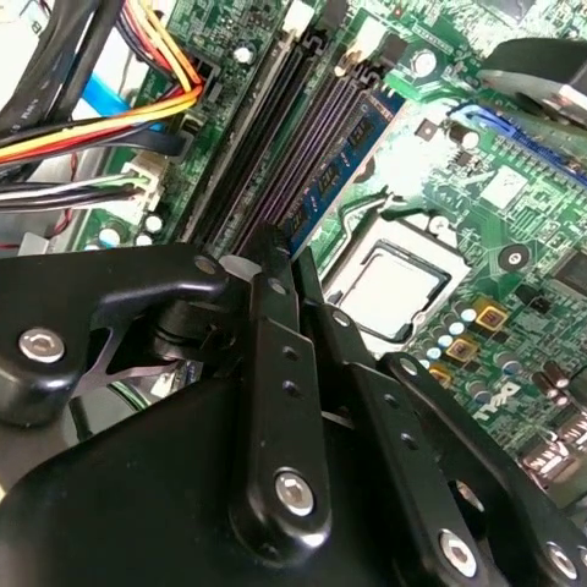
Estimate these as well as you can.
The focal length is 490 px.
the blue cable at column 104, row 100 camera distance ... 13.0 cm
